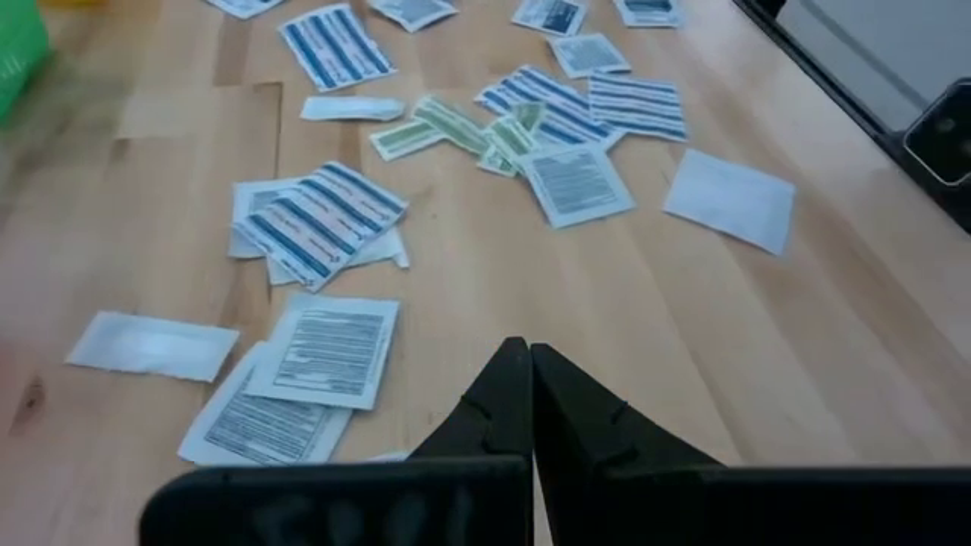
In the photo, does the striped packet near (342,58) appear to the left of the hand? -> Yes.
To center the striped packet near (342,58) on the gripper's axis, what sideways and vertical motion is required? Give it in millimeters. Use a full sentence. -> To line the gripper up with the striped packet near (342,58) in its own frame, it should move 108 mm left and 81 mm up.
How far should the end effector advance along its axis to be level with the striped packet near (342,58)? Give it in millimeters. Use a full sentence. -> To be level with the striped packet near (342,58), the gripper must still advance 255 mm.
